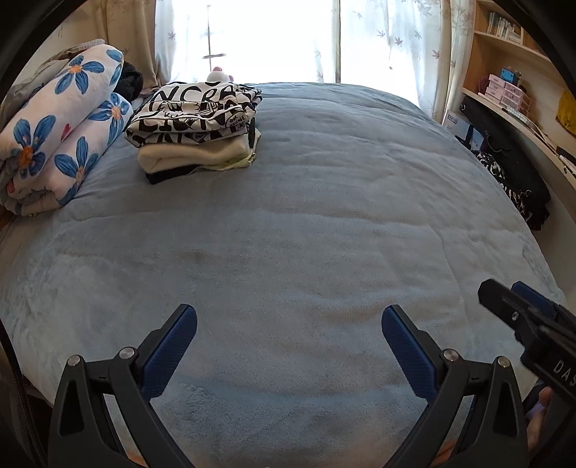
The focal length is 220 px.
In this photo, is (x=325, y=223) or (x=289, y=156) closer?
(x=325, y=223)

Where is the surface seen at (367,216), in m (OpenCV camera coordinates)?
(0.142, -0.051, 0.374)

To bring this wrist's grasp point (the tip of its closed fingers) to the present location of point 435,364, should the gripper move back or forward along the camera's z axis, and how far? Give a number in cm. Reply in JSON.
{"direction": "back", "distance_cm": 6.9}

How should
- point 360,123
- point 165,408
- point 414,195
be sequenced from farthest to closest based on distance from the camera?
point 360,123 > point 414,195 > point 165,408

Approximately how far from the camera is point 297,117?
0.621m

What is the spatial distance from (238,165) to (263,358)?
373mm

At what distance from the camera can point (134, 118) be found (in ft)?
1.107

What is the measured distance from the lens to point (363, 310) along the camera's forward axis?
267 mm

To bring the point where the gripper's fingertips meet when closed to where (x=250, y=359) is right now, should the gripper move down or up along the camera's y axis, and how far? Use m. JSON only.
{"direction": "down", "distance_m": 0.096}

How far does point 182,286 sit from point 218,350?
102 mm

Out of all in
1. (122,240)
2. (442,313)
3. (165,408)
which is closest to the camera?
(165,408)

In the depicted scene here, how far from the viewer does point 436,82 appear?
2.669 ft

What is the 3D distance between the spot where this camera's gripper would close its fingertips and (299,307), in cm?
14.7

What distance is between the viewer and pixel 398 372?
21.5cm

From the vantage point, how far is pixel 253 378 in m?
0.212

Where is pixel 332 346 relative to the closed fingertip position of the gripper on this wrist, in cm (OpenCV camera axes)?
(5.3, 8.6, 10.9)

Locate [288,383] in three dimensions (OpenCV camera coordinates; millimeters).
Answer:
(1, 152, 210)

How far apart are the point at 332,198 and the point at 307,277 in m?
0.172

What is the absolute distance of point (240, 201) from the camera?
38.3cm

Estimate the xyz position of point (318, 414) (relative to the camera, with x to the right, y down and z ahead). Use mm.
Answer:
(34, 184, 188)

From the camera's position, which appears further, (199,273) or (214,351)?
(199,273)

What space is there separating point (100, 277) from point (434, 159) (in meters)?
0.892

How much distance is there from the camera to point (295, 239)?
13.22 inches

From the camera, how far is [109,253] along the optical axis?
30.3 centimetres

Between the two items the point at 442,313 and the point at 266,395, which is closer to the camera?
the point at 266,395

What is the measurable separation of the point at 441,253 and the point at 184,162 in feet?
1.752

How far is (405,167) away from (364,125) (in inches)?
9.69
